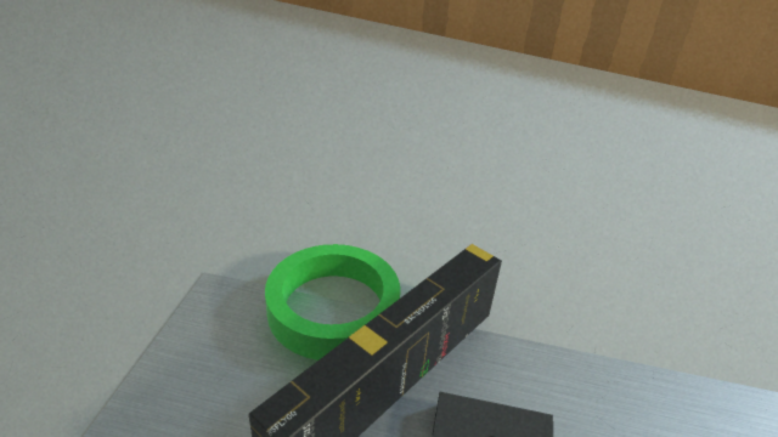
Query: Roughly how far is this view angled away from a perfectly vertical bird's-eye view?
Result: 53°
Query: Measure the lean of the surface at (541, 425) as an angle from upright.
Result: 90°
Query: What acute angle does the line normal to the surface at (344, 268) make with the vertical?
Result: 90°
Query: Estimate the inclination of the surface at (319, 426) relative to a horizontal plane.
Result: 90°
